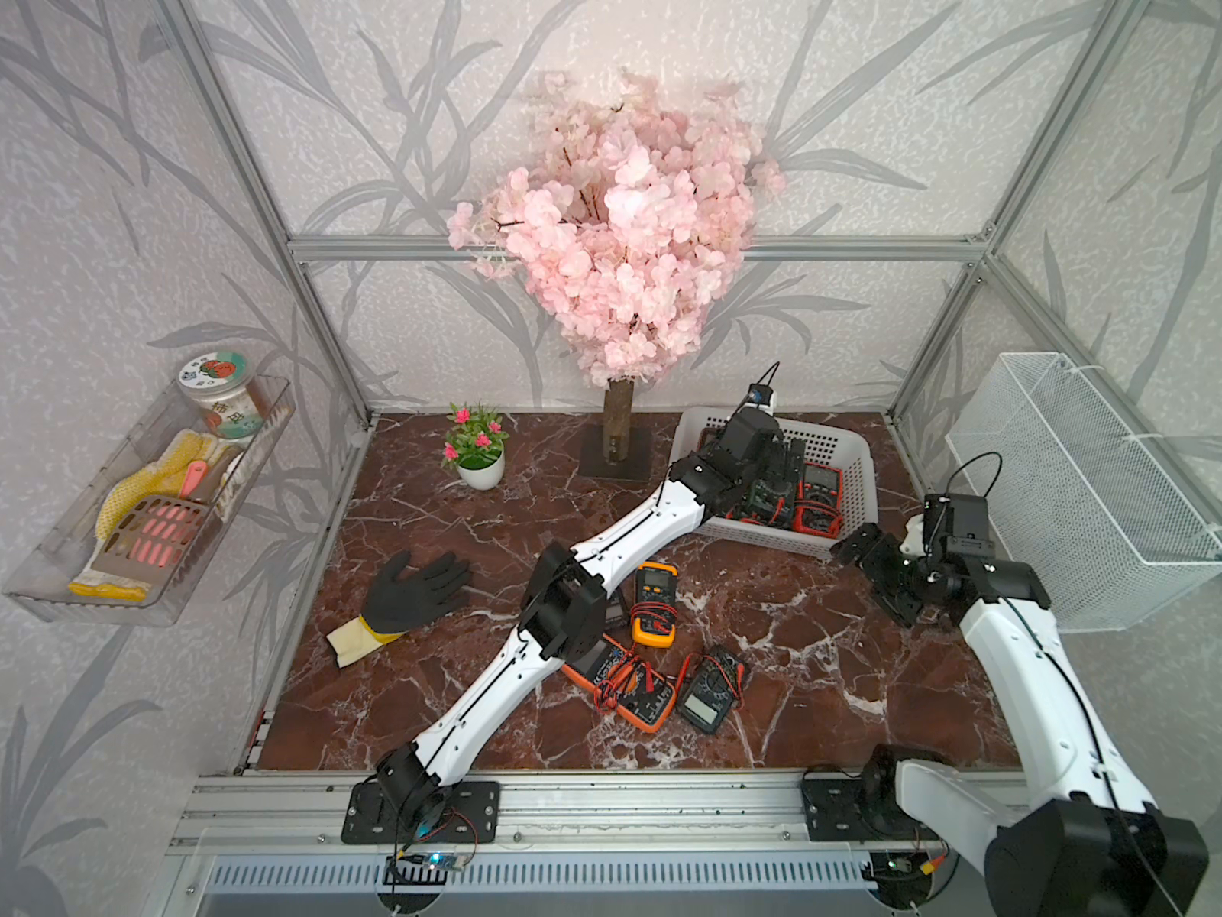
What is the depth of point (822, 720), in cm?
83.4
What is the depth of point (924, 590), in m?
0.647
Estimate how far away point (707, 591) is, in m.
0.962
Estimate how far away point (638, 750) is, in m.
0.806
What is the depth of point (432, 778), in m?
0.646
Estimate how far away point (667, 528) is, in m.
0.701
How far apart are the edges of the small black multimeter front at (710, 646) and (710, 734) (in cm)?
11.9
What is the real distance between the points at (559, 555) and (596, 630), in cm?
9.6
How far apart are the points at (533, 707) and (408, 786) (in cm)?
22.9
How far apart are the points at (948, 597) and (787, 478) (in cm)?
32.1
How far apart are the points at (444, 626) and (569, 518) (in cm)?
28.9
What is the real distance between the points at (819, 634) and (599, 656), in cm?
36.6
